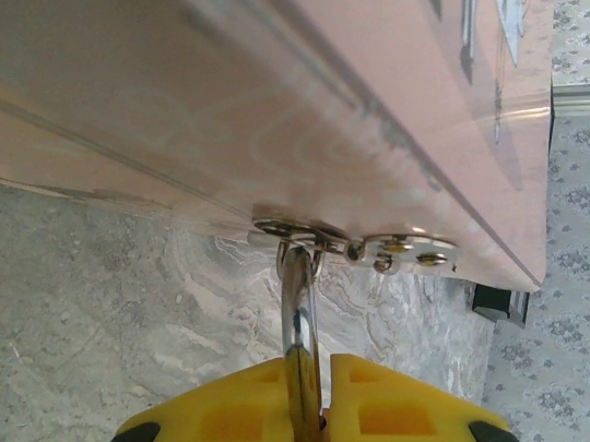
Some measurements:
Between the spot at pixel column 270, row 391 and the spot at pixel column 12, row 314, how much farther out is the latter? Tell me briefly.
Answer:
It's 0.030 meters deeper.
Between the spot at pixel column 71, row 435 and the spot at pixel column 224, row 281, how much farther out is the latter? Tell me briefly.
Answer:
It's 0.042 meters deeper.
Between the spot at pixel column 193, row 418 and the spot at pixel column 0, row 396, how much farther out is the latter? Tell me briefly.
Answer:
It's 0.038 meters deeper.
What's the camera's distance to the spot at pixel column 38, row 247? Tell me briefly.
Answer:
Looks like 0.106 meters.
Measure the spot at pixel column 0, row 396 to the spot at pixel column 193, row 418, straight line. Tell me briefly.
Answer:
Approximately 0.068 meters.
